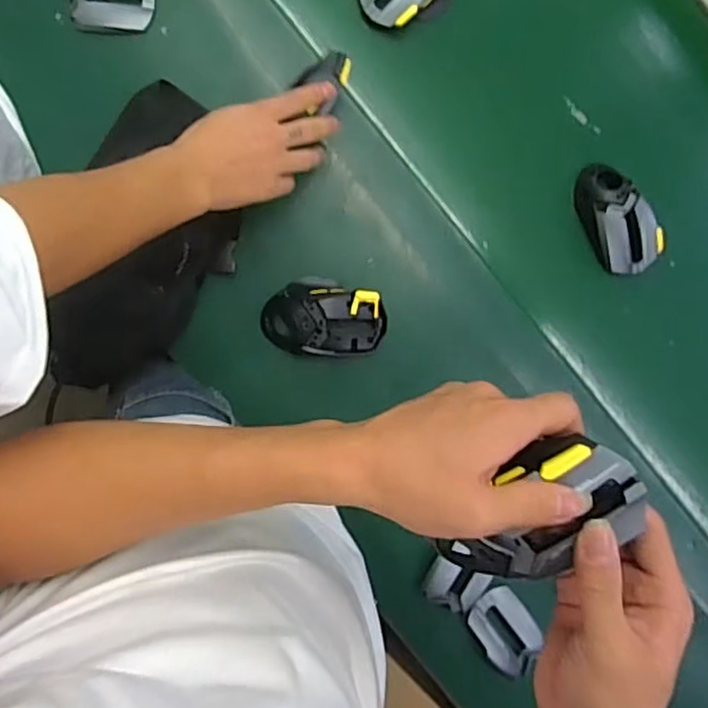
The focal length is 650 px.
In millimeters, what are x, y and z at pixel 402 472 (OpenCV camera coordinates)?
(22, 54, 318)

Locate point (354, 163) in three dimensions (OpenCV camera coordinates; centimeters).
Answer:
(0.1, -19.2, 62.6)

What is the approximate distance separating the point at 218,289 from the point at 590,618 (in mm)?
419

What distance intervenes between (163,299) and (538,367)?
1.246 ft

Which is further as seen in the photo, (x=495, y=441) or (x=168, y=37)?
(x=168, y=37)

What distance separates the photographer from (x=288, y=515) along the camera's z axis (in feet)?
1.622

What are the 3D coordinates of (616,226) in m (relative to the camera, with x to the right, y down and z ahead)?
(0.268, -0.133, 0.658)

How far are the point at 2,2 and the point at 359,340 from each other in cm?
46.4

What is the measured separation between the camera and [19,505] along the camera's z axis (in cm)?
32.3

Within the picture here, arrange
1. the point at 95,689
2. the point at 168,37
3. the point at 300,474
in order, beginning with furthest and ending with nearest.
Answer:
1. the point at 168,37
2. the point at 300,474
3. the point at 95,689

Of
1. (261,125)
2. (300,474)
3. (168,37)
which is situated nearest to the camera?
(300,474)

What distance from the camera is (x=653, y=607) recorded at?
35.4 centimetres

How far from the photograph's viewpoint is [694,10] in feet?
2.279

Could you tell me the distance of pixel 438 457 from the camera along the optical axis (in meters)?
0.316

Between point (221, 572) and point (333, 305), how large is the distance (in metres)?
0.288

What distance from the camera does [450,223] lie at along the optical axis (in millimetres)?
648

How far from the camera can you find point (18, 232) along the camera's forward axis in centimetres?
31.9

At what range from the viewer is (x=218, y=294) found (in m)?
0.622

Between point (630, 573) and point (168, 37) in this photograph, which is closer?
point (630, 573)

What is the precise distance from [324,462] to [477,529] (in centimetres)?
7.7

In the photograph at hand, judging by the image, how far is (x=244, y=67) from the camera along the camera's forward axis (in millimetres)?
622

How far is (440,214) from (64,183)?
1.246ft

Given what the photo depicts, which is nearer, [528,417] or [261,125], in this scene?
[528,417]
